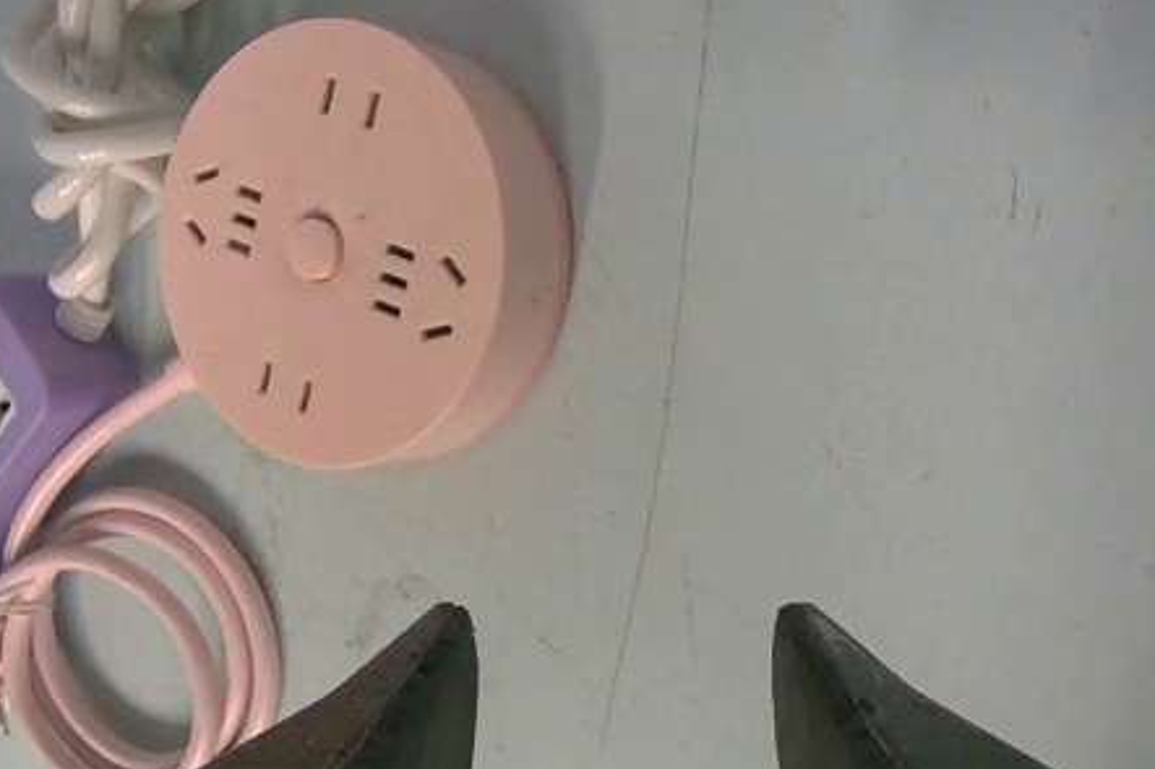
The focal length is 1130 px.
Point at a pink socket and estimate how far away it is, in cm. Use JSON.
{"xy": [366, 202], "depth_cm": 24.6}
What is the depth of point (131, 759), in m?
0.33
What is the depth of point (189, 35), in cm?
29.9
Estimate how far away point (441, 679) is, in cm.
12.4
